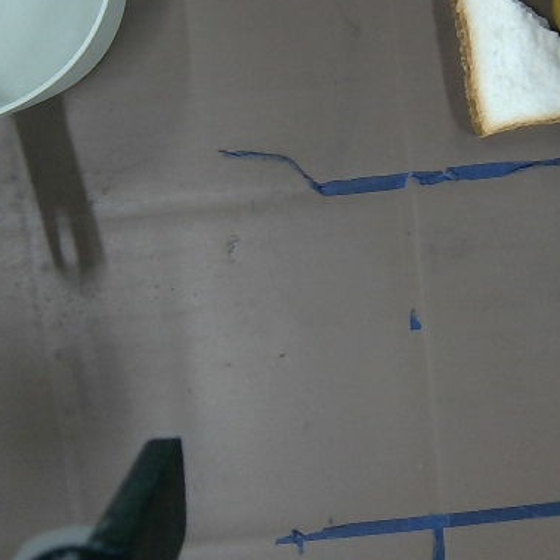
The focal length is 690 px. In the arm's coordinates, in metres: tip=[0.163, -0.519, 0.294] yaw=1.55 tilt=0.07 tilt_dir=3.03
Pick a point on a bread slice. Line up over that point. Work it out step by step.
Bread slice: at (516, 61)
Spot straight below the gripper: (356, 275)
Error right in the image ≈ 0.102 m
Error up in the image ≈ 0.135 m
Image right, in the arm's axes = (cos(yaw), sin(yaw)) = (cos(1.55), sin(1.55)) = (0.021, 1.000)
Image up, in the arm's axes = (-sin(yaw), cos(yaw)) = (-1.000, 0.021)
Move = error right · image right + error up · image up = 0.102 · (0.021, 1.000) + 0.135 · (-1.000, 0.021) = (-0.133, 0.105) m
New position = tip + move = (0.163, -0.519) + (-0.133, 0.105) = (0.030, -0.414) m
Length of the move = √((-0.133)² + 0.105²) = 0.169 m
Lined up already (within 0.02 m)? 0.169 ≥ 0.02, so no
